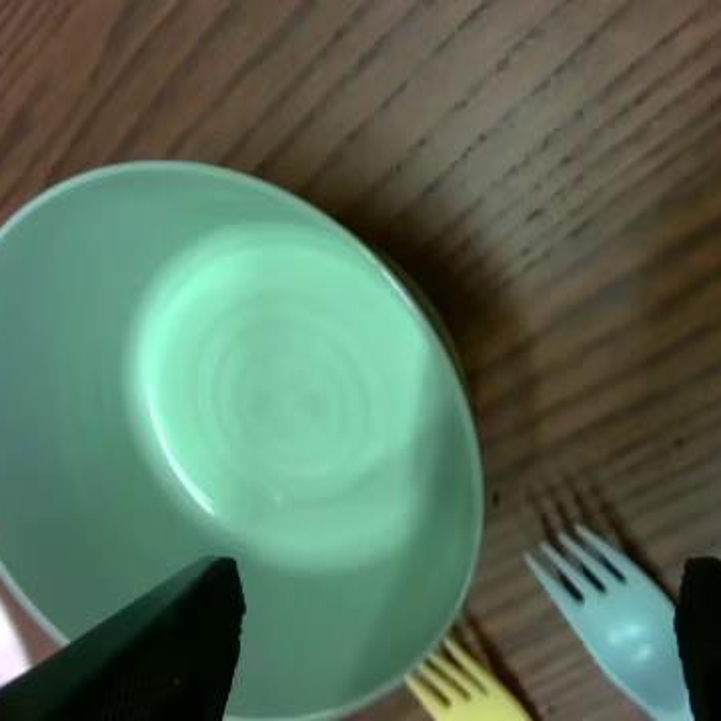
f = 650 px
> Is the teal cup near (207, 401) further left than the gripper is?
yes
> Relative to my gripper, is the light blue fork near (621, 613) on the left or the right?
right
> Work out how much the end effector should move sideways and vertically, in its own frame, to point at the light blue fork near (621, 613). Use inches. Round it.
right: 2 and down: 2
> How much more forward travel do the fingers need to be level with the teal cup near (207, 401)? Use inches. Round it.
3
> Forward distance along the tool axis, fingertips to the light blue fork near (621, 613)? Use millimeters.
48
